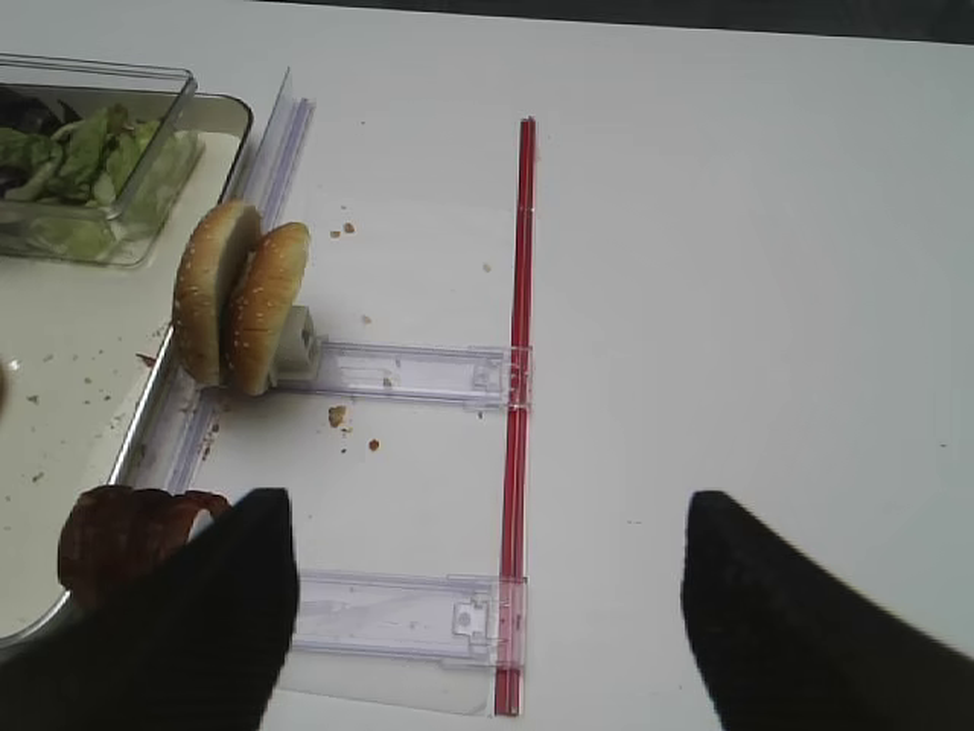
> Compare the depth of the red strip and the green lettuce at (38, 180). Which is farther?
the green lettuce
